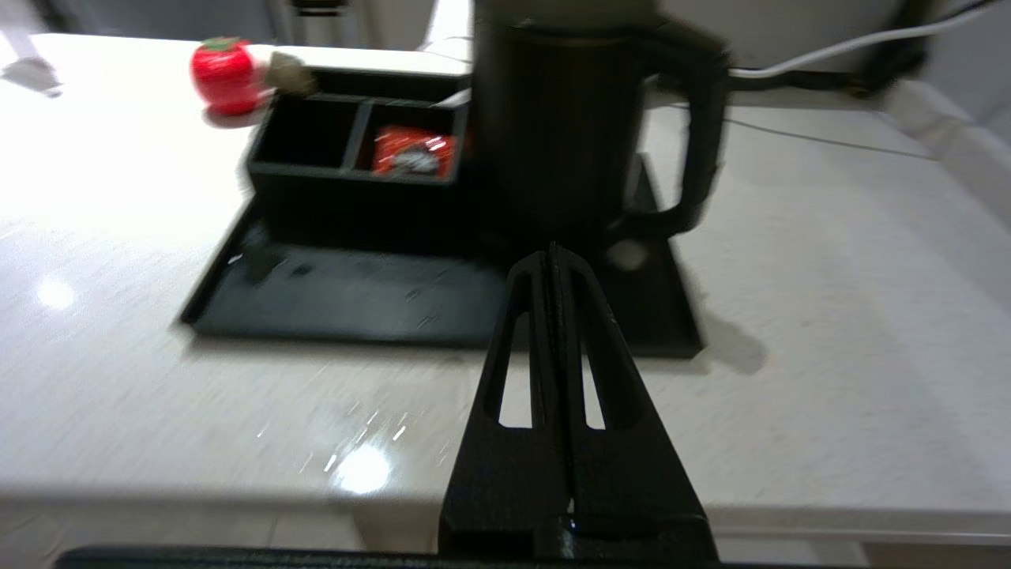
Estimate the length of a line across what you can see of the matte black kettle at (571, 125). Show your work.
Real size ≈ 15.3 cm
Edges: (473, 125), (722, 125)
Size in pixels = 722 − 473 = 249 px
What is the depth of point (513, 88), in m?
0.296
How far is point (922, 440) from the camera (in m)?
0.318
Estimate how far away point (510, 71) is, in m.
0.290
